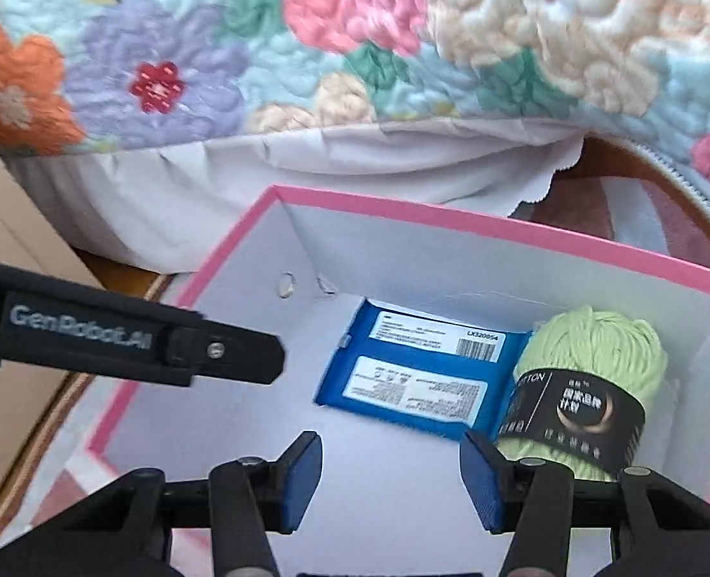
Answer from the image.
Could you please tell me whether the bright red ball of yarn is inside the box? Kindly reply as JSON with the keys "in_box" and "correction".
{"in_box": true, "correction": "The yarn is light green, not red."}
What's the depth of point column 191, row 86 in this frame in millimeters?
329mm or so.
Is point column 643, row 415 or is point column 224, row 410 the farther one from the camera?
Point column 224, row 410 sits farther back.
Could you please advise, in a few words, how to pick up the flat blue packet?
Grip it gently by an edge.
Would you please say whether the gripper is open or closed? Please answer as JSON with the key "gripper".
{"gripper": "open"}
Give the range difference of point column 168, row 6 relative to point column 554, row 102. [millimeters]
It's 63mm deeper.
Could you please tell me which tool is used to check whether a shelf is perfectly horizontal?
A spirit level
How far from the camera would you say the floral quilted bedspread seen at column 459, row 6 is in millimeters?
It's roughly 194mm from the lens.
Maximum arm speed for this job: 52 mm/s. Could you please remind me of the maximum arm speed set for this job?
The maximum arm speed is 52 mm/s.
